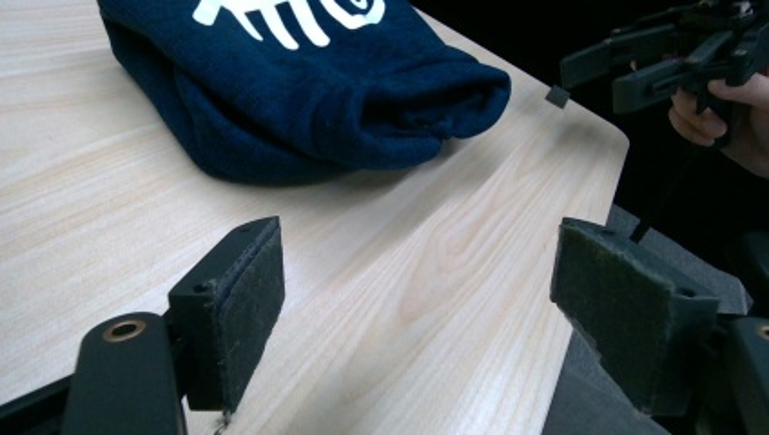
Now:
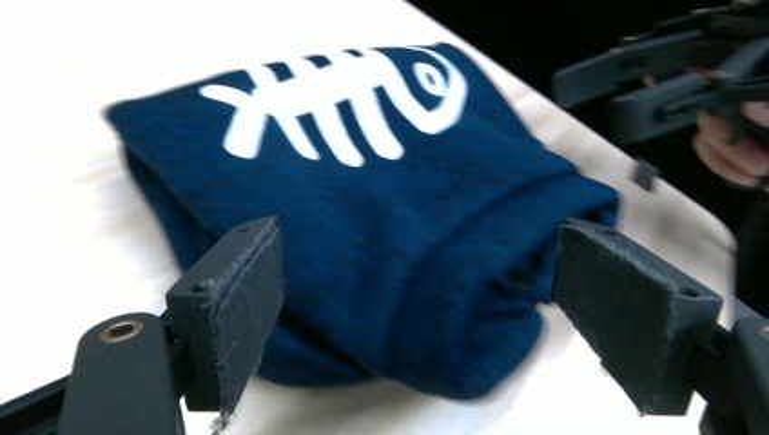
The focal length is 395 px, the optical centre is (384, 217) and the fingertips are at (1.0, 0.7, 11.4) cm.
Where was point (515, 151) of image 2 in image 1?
[420, 39]
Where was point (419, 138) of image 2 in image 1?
[344, 32]
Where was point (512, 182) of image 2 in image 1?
[416, 57]
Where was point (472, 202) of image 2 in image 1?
[383, 67]
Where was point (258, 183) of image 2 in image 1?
[217, 38]
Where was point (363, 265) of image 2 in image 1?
[296, 88]
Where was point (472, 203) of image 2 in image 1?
[383, 68]
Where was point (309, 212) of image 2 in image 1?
[255, 59]
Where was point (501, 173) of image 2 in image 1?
[408, 52]
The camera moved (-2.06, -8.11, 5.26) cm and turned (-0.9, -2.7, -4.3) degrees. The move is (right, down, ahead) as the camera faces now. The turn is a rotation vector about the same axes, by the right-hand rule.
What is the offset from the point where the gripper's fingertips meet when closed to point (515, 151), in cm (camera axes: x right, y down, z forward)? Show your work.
Match in image 1: (420, 39)
Lens distortion: small
Without the rotation = (420, 39) rotated by (0.9, 2.7, 4.3) degrees = (453, 34)
Disparity in y = 34 - 151 = -117 px
Pixels from centre = 34 - 217 = -183 px
Depth = (focal length * move down - pixels from centre * move ahead) / disparity = (395 * (-8.11) - (-183) * 5.26) / (-117) = (-3203.45 - (-962.58)) / (-117) = -2240.87 / (-117) = 19.2 cm
Right of the camera = (x - centre x) * depth / focal length = (515 - 384) * 19.2 / 395 = 6.4 cm
Down from the camera = (y - centre y) * depth / focal length = (151 - 217) * 19.2 / 395 = -3.2 cm
From the fingertips = (right, down, depth) - fingertips = (6.4, -3.2, 19.2) - (1.0, 0.7, 11.4) = (5.4, -3.9, 7.8) cm
Would closing now pinch that exact spot? no
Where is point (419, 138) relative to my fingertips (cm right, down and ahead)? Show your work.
Match in image 1: (344, 32)
Lens distortion: small
Without the rotation = (344, 32) rotated by (0.9, 2.7, 4.3) degrees = (377, 23)
Disparity in y = 23 - 138 = -115 px
Pixels from centre = 23 - 217 = -194 px
Depth = (focal length * move down - pixels from centre * move ahead) / disparity = (395 * (-8.11) - (-194) * 5.26) / (-115) = (-3203.45 - (-1020.44)) / (-115) = -2183.01 / (-115) = 19.0 cm
Right of the camera = (x - centre x) * depth / focal length = (419 - 384) * 19.0 / 395 = 1.7 cm
Down from the camera = (y - centre y) * depth / focal length = (138 - 217) * 19.0 / 395 = -3.8 cm
From the fingertips = (right, down, depth) - fingertips = (1.7, -3.8, 19.0) - (1.0, 0.7, 11.4) = (0.7, -4.5, 7.6) cm
Would closing now pinch that exact spot? no
